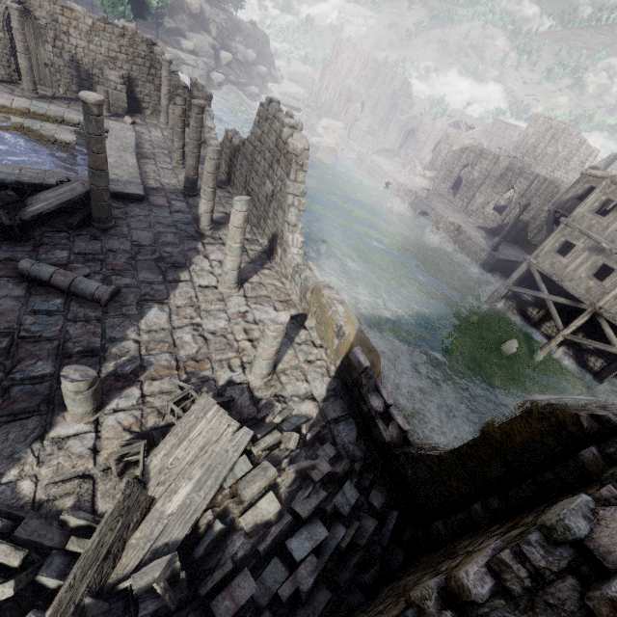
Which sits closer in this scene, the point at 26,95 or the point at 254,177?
the point at 254,177

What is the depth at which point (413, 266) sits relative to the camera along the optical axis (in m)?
25.6

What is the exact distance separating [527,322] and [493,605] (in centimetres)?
2428

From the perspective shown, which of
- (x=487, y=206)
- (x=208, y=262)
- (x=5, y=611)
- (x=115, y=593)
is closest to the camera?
(x=5, y=611)

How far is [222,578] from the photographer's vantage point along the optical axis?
4.92 m

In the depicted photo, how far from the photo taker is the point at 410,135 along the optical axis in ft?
184

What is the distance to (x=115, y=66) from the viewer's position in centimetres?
1980

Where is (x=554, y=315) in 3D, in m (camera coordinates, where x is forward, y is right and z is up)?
(19.50, 15.57, -0.46)

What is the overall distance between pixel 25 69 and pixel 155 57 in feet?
24.4

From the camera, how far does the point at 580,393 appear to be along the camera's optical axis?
18.6 metres

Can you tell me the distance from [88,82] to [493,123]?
87.8 metres

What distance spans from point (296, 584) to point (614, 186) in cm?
2388

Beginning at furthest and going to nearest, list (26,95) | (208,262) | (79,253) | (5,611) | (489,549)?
(26,95) → (208,262) → (79,253) → (5,611) → (489,549)

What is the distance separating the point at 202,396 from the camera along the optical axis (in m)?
6.55

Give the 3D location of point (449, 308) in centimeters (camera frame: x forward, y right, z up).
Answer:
(2216, 1014, 3)

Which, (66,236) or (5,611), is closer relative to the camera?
(5,611)

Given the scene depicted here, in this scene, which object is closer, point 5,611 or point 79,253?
point 5,611

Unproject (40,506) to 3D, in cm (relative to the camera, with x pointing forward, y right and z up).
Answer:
(506, -440, -325)

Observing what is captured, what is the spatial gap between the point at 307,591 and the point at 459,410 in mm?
11822

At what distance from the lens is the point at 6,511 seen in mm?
4852

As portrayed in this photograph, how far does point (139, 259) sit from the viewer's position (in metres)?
10.3

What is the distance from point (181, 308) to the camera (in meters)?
9.39

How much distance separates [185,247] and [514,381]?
1875cm
